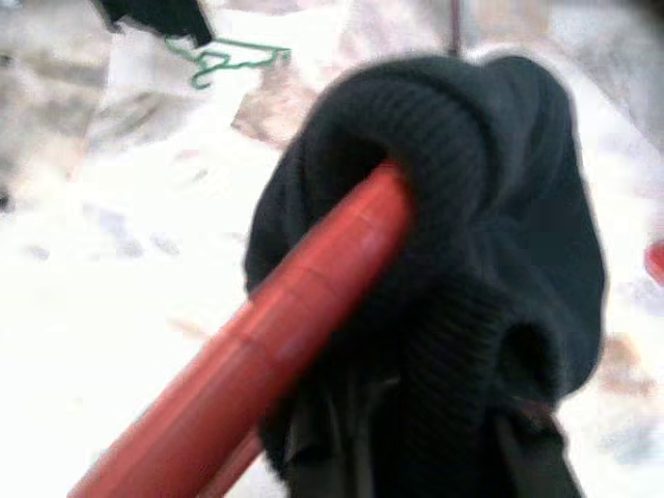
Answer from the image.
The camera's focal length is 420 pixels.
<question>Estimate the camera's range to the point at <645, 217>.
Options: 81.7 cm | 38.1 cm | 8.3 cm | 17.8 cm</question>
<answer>81.7 cm</answer>
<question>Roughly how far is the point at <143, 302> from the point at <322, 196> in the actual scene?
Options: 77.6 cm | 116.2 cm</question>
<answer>77.6 cm</answer>
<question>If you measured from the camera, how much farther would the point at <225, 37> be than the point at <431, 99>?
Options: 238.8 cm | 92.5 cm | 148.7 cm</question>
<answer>92.5 cm</answer>
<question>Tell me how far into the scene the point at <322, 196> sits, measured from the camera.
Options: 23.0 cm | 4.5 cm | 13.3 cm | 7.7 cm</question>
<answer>7.7 cm</answer>
